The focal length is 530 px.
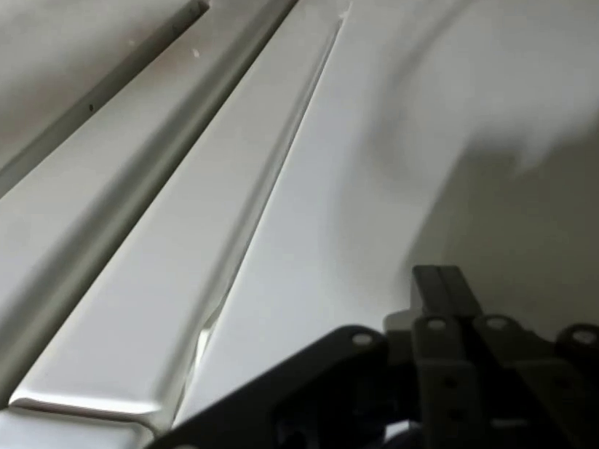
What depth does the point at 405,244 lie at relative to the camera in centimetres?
22.3

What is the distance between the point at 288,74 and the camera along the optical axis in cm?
36.4

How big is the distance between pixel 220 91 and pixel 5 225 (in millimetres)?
160

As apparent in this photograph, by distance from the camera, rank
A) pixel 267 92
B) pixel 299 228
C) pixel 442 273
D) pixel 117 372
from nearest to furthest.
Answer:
pixel 442 273 < pixel 117 372 < pixel 299 228 < pixel 267 92

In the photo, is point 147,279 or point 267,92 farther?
point 267,92

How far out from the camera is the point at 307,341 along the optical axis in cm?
18.9

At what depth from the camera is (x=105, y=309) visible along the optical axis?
0.203 metres

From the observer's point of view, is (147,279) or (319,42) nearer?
(147,279)

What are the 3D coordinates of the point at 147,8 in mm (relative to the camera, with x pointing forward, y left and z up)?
(462, 126, 180)

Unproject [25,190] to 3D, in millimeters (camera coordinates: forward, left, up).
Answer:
(260, 126, 16)

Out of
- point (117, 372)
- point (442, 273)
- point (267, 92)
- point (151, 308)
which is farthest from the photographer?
point (267, 92)

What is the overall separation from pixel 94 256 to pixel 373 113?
0.172 metres

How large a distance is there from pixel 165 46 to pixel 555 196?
301 mm

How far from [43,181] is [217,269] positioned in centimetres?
10.9

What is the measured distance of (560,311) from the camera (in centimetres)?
18.8

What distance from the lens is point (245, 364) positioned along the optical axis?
184 millimetres

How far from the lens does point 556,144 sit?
26.8cm

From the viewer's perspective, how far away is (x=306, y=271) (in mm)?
216

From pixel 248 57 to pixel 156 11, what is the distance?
109 millimetres

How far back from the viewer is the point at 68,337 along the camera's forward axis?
0.195m

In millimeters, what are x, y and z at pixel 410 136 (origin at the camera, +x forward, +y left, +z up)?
(288, -61, 48)

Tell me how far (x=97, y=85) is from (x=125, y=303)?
19.2 centimetres
